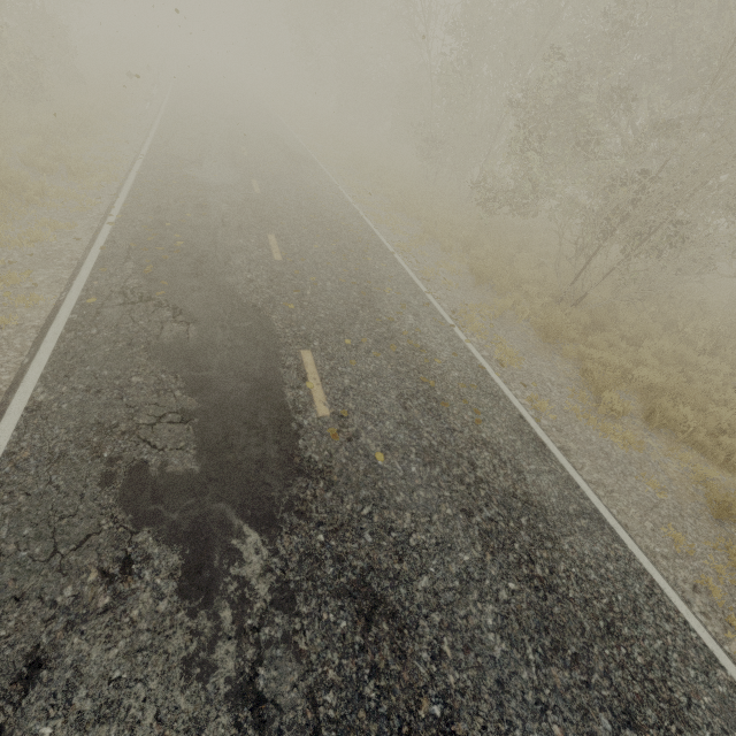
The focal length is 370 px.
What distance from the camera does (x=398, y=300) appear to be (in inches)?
340

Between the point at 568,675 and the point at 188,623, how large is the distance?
3.49 meters

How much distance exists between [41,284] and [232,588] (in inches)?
256

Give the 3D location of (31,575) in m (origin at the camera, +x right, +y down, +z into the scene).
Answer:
(-2.90, 1.79, 3.17)

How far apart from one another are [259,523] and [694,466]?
299 inches

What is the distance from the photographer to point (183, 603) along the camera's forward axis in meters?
3.22

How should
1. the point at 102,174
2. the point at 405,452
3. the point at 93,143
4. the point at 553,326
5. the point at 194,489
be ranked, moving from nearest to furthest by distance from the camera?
the point at 194,489, the point at 405,452, the point at 553,326, the point at 102,174, the point at 93,143

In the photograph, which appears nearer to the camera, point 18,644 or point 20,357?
point 18,644

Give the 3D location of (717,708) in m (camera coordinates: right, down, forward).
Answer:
(3.38, 3.30, 3.57)

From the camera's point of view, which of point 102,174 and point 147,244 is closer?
point 147,244

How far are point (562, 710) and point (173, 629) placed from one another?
11.3ft

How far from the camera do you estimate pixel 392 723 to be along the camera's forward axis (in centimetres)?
289

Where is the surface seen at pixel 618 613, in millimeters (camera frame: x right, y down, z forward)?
(2753, 2703, 4051)

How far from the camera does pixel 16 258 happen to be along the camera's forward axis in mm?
6973

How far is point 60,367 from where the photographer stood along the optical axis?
4996 mm

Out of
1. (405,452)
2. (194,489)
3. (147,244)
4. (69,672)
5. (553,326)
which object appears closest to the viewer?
(69,672)

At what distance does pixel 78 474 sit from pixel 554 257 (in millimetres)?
15181

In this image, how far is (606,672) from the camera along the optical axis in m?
3.55

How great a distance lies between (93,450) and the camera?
13.6 ft

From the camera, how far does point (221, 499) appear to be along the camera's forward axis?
13.1ft

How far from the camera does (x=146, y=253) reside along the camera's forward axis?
7734 mm

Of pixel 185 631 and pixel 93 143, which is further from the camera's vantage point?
pixel 93 143

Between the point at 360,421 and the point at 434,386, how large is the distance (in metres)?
1.71
